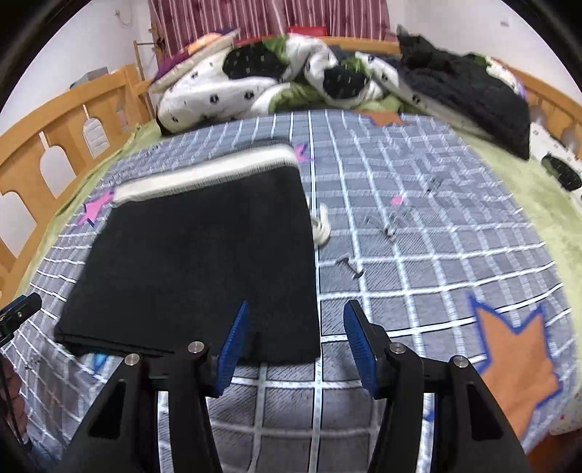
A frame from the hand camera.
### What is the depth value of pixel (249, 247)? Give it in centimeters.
18.8 centimeters

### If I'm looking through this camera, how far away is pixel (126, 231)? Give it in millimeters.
230 millimeters

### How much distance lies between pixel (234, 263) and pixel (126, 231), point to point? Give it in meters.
0.179 meters

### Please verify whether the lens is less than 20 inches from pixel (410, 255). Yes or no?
Yes

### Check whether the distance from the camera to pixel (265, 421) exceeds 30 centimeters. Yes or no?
No

